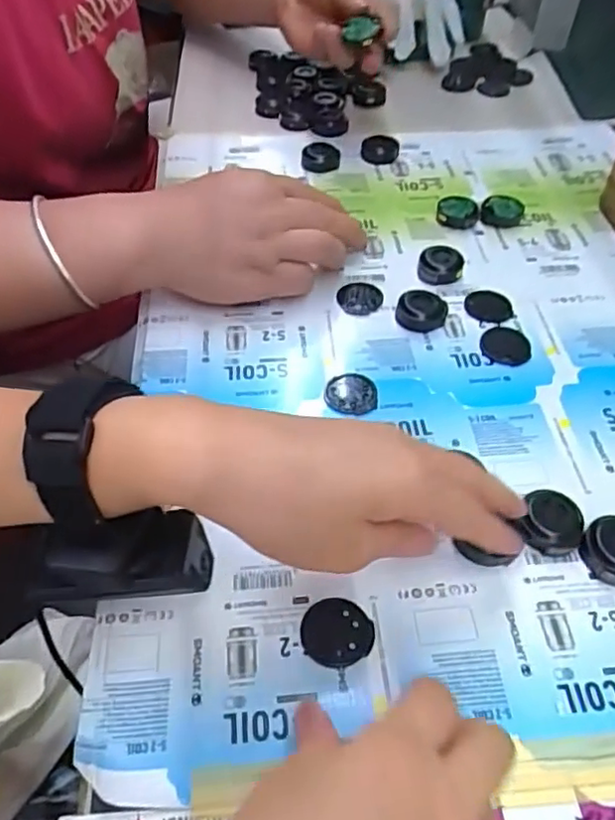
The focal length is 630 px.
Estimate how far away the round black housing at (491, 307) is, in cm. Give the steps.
Edge pixels: (464, 307), (512, 307)
True size ≈ 3.1 cm
Size in the image = 512 - 464 = 48 px
Depth = focal length · true size / size in the image = 630 · 3.1 / 48 = 40.7 cm
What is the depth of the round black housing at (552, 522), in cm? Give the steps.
Edge pixels: (512, 523), (584, 522)
True size ≈ 3.4 cm
Size in the image = √((584 - 512)² + (523 - 522)²) = 72 px
Depth = focal length · true size / size in the image = 630 · 3.4 / 72 = 29.8 cm
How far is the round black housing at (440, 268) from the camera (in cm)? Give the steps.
Edge pixels: (417, 264), (464, 264)
True size ≈ 3.1 cm
Size in the image = 464 - 417 = 47 px
Depth = focal length · true size / size in the image = 630 · 3.1 / 47 = 41.6 cm
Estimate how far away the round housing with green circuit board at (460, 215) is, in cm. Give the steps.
Edge pixels: (435, 212), (479, 213)
True size ≈ 3.2 cm
Size in the image = √((479 - 435)² + (213 - 212)²) = 44 px
Depth = focal length · true size / size in the image = 630 · 3.2 / 44 = 45.8 cm
